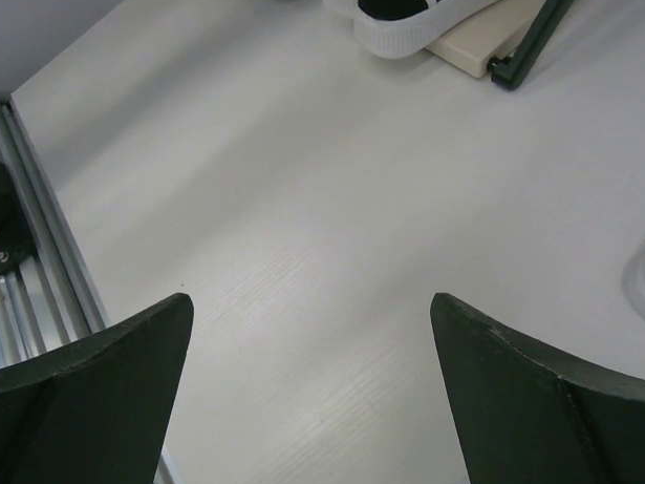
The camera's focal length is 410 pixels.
Query: For this image, determine the depth of the surface at [598, 128]. [centimetres] Round it. Leave out the unit.
Result: 36
Query: Measure the straight-line distance from the surface at [208, 167] to the surface at [438, 186]. [centimetres] Round it. Leave out the unit.
Result: 26
Query: Where along the depth axis is the surface at [304, 25], counting from the camera, in centimetres? Round it. Leave out the unit.
Result: 53
Query: Tell me which of the surface at [438, 186] and the surface at [208, 167] is more distant from the lens.
Result: surface at [208, 167]
Query: I want to know how far the surface at [122, 56] is from the camera. [centimetres] Round it. Leave out the unit.
Result: 63
Query: Depth of the surface at [416, 254] from the viewer, in centimetres? Round it. Leave out the unit.
Result: 37
Query: Tell me if the surface at [518, 75] is beyond 60 cm from the camera. True or false?
Result: False
Query: how far the surface at [304, 25] from the surface at [598, 128]
[centimetres] Round it. Leave out the unit.
Result: 36
